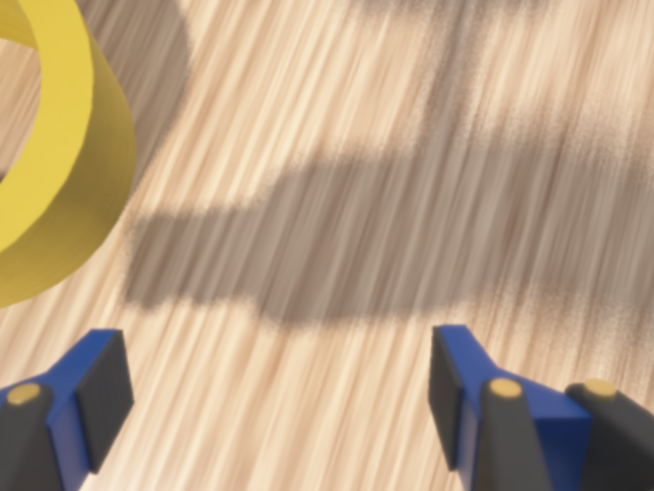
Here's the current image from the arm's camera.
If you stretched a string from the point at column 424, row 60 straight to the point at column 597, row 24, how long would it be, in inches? ~3 inches.
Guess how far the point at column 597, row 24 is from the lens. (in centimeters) ~20 centimeters.
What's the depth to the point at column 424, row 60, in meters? ~0.19 meters.
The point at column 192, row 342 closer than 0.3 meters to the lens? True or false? True.
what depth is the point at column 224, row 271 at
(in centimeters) ~16 centimeters.
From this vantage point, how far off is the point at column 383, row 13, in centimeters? ~19 centimeters.
